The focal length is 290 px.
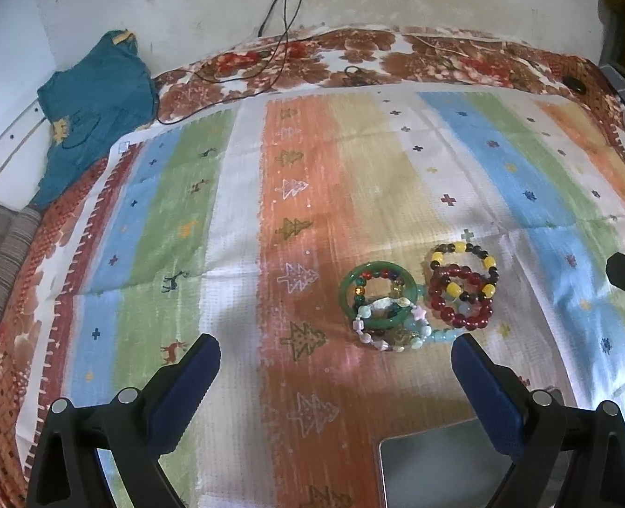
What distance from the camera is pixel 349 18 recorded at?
2.096 feet

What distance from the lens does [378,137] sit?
1.361 feet

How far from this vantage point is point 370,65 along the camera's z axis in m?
0.588

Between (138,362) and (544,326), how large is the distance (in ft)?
1.404

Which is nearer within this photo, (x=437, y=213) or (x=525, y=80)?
(x=437, y=213)

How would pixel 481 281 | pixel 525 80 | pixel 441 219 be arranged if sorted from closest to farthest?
pixel 481 281
pixel 441 219
pixel 525 80

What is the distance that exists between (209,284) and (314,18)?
81.7 centimetres

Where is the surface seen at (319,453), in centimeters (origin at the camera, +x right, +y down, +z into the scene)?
(0.3, 16.0, 18.9)

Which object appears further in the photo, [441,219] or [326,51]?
[326,51]

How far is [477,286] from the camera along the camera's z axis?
0.255 m

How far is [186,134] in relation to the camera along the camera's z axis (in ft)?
1.669

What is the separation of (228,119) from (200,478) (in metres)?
0.567

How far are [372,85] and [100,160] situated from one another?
2.219ft

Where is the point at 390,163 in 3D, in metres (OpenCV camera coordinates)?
(0.108, -0.126, 0.374)

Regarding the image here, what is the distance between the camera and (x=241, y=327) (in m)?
0.265

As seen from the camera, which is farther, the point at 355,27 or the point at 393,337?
the point at 355,27

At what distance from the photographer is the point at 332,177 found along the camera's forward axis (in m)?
0.372

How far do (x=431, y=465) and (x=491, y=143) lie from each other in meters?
0.471

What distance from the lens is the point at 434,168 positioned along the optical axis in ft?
1.181

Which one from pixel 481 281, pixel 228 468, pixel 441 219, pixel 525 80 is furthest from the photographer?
pixel 525 80

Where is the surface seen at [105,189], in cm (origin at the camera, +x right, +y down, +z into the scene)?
(-42.7, -13.0, 46.2)

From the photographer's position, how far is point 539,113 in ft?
1.492

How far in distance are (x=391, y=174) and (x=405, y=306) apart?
0.196 m
